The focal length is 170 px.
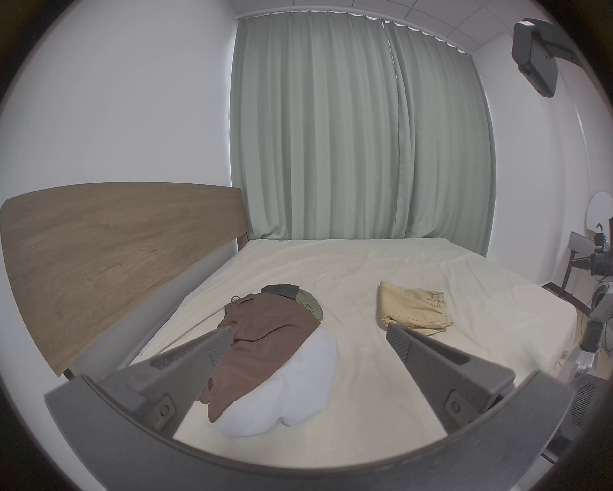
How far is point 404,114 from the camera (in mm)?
1080

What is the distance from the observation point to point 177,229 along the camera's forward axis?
0.596 m

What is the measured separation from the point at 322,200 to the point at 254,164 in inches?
25.44

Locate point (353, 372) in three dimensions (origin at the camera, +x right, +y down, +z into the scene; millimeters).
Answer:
(111, 297, 324)

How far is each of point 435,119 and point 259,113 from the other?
5.358 ft

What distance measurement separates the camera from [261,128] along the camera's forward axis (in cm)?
116.3

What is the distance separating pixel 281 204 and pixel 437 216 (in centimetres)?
151.0

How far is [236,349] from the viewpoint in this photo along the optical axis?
34.5 cm

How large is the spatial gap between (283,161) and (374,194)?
0.845 metres

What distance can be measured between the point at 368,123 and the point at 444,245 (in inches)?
49.29

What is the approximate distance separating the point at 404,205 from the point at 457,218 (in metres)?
0.734

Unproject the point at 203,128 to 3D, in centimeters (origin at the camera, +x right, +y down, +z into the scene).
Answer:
(-65.8, -75.3, 81.1)

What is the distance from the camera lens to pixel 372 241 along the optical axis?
4.514 ft

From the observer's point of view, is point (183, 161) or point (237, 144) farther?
point (237, 144)

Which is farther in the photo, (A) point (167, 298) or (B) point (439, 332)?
(A) point (167, 298)

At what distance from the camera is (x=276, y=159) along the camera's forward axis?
1266mm

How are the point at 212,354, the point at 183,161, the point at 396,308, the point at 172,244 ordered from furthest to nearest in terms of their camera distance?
the point at 183,161, the point at 172,244, the point at 396,308, the point at 212,354

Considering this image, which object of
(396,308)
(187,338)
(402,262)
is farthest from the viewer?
(402,262)

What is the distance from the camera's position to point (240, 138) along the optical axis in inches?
46.04

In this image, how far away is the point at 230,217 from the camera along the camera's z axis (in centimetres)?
111.2

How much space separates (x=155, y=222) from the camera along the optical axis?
47.3cm

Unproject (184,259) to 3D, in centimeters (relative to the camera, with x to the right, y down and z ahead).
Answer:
(-53.5, 5.9, 62.4)

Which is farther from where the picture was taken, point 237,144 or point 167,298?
point 237,144
